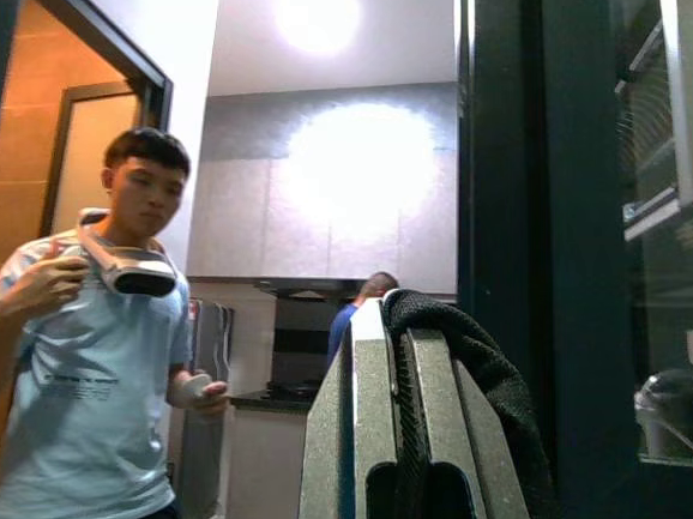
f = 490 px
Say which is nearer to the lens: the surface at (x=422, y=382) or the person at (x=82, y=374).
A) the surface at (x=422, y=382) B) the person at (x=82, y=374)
A
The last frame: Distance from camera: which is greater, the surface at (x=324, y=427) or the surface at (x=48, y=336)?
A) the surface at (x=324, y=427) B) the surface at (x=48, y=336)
B
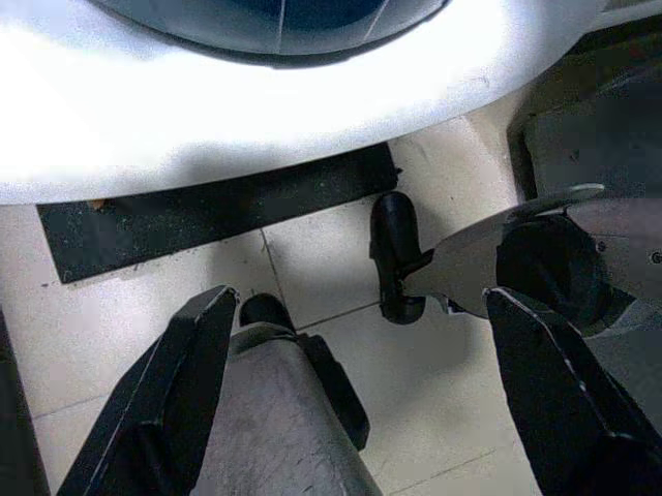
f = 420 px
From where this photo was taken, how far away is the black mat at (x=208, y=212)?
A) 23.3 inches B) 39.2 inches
A
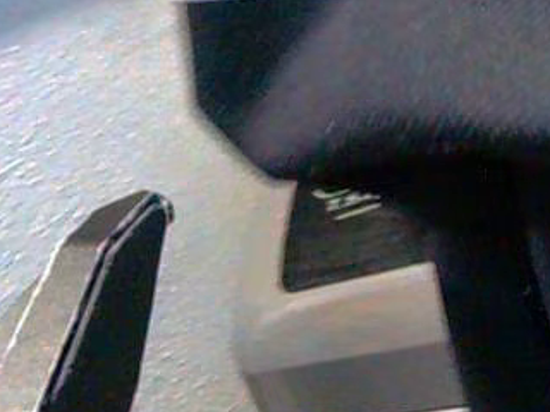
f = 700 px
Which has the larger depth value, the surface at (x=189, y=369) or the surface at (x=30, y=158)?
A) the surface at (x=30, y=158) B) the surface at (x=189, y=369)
B
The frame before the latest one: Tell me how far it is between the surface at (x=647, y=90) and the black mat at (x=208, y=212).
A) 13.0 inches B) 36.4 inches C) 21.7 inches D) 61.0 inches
C
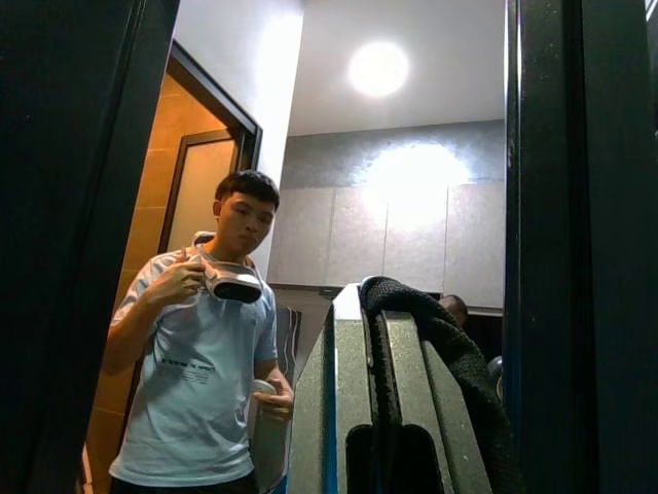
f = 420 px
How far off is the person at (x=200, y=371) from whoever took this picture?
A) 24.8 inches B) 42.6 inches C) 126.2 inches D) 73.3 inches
B
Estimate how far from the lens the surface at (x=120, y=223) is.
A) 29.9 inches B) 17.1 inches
A
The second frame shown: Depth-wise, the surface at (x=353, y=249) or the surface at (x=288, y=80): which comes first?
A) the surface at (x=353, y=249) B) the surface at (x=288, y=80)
B
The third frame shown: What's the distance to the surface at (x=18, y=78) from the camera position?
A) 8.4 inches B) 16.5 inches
B
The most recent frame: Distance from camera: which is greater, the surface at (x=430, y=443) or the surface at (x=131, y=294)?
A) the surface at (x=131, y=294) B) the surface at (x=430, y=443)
A
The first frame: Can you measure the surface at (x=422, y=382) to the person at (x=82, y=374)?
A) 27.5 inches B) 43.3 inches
B
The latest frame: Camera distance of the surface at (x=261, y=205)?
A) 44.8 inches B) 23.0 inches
A
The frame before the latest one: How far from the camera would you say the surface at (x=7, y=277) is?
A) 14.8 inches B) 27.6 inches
A
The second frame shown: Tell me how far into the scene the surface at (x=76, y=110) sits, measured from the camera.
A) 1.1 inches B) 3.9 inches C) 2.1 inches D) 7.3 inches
D
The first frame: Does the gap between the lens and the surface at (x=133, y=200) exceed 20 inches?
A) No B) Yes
B
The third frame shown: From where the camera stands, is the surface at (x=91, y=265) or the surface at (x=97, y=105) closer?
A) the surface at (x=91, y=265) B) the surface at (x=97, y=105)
A
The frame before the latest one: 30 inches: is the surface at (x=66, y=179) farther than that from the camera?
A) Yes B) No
B
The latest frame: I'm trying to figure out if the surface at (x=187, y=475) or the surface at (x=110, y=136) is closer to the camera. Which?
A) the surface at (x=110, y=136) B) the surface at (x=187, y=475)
A
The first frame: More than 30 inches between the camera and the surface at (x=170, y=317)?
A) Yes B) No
A
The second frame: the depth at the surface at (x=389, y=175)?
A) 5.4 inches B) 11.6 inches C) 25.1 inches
C
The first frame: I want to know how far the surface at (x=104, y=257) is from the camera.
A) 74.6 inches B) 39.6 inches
B
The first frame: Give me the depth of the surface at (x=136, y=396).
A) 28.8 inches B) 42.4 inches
B
